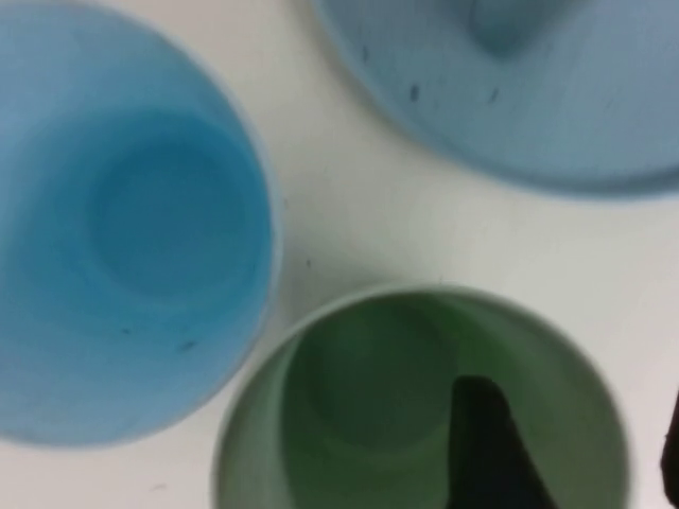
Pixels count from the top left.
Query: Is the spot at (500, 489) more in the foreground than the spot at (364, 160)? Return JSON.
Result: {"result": true}
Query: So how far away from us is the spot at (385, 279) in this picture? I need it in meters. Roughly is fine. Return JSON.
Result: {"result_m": 0.23}
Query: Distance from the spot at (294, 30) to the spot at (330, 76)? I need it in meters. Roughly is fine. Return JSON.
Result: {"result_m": 0.02}
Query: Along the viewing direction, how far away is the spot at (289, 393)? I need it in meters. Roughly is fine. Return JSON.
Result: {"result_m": 0.21}
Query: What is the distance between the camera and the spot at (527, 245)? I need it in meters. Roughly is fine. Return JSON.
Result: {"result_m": 0.23}
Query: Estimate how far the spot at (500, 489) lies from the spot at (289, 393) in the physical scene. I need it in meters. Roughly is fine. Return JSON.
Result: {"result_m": 0.14}
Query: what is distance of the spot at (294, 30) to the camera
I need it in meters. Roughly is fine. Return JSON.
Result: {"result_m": 0.22}
